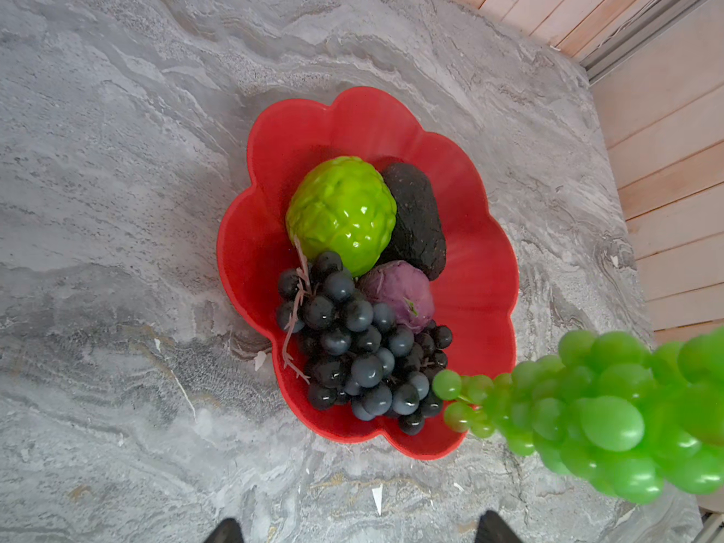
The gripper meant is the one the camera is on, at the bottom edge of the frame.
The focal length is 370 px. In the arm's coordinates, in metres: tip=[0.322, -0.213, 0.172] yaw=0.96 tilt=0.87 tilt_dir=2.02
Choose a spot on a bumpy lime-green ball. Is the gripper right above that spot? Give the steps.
Bumpy lime-green ball: pixel (342, 215)
Going straight down, the gripper lands at: (226, 476)
Gap right in the image ≈ 0.041 m
Gap up in the image ≈ 0.142 m
Image right, in the arm's axes = (cos(yaw), sin(yaw)) = (cos(0.96), sin(0.96)) = (0.574, 0.819)
Image up, in the arm's axes = (-sin(yaw), cos(yaw)) = (-0.819, 0.574)
Move = gap right · image right + gap up · image up = 0.041 · (0.574, 0.819) + 0.142 · (-0.819, 0.574) = (-0.093, 0.115) m
Target = tip + move = (0.322, -0.213) + (-0.093, 0.115) = (0.229, -0.098) m
Length of the move = √((-0.093)² + 0.115²) = 0.148 m
Lined up (within 0.02 m)? 0.148 ≥ 0.02, so no
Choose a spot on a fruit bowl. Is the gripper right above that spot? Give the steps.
Fruit bowl: pixel (486, 304)
Going straight down, the gripper lands at: (226, 476)
Gap right in the image ≈ 0.204 m
Gap up in the image ≈ 0.125 m
Image right, in the arm's axes = (cos(yaw), sin(yaw)) = (cos(0.96), sin(0.96)) = (0.574, 0.819)
Image up, in the arm's axes = (-sin(yaw), cos(yaw)) = (-0.819, 0.574)
Move = gap right · image right + gap up · image up = 0.204 · (0.574, 0.819) + 0.125 · (-0.819, 0.574) = (0.015, 0.239) m
Target = tip + move = (0.322, -0.213) + (0.015, 0.239) = (0.337, 0.026) m
Length of the move = √(0.015² + 0.239²) = 0.239 m
Lined up (within 0.02 m)? 0.239 ≥ 0.02, so no
